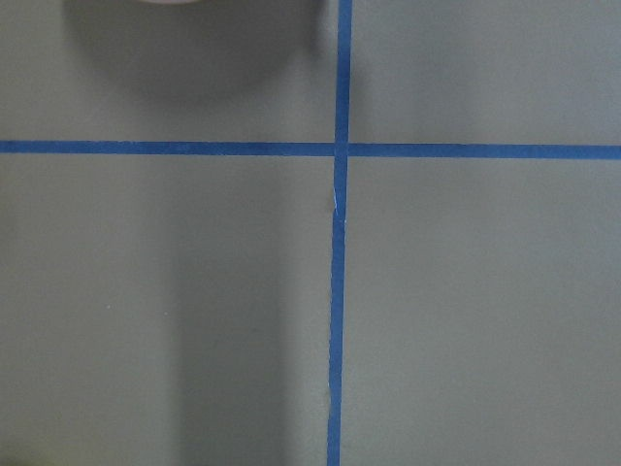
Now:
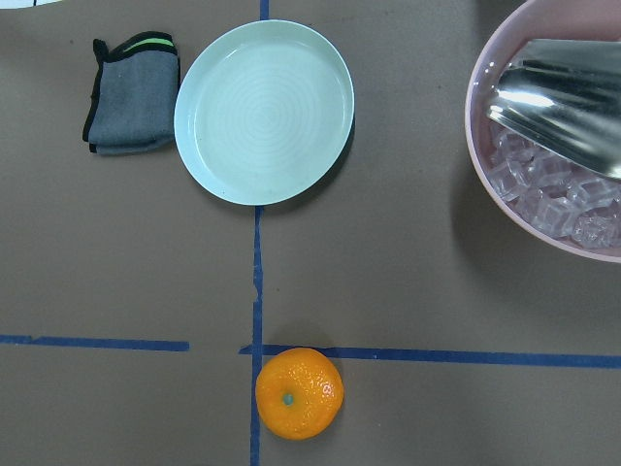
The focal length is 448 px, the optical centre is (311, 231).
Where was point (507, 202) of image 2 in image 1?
out of view
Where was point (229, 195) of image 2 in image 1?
out of view
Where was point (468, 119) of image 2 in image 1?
out of view
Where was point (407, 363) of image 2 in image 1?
[7, 156]
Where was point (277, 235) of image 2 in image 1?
out of view
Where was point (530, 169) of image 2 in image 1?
out of view
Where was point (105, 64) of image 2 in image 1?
out of view
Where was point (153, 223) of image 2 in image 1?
out of view
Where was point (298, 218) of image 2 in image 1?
out of view
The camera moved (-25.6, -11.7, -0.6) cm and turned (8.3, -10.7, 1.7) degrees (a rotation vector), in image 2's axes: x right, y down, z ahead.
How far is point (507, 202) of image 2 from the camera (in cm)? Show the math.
In image 1: out of view, so can't triangulate
Depth by eye: about 34.5 cm
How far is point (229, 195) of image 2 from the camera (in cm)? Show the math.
In image 1: out of view, so can't triangulate
Depth by eye: about 44.9 cm
